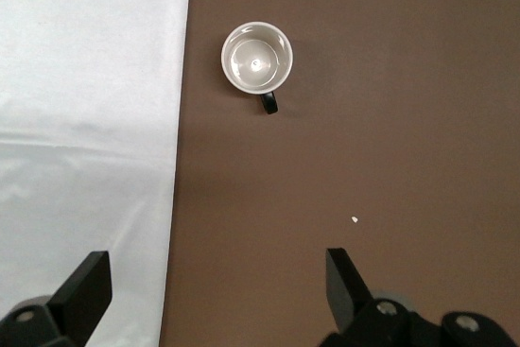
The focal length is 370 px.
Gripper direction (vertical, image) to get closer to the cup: up.
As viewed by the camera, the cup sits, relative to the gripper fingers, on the right.
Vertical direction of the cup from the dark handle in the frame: up
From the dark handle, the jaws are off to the left as seen in the photo.
